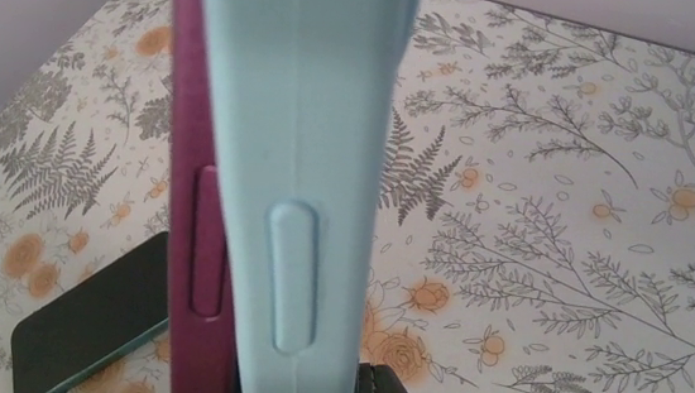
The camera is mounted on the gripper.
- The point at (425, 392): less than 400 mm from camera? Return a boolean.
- true
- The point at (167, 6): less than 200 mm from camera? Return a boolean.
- false
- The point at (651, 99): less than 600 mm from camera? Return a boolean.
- true
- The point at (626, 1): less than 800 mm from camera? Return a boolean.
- true
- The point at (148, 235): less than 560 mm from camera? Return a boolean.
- true
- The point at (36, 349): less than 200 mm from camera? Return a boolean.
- false
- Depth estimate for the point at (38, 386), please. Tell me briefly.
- Maybe 354 mm.
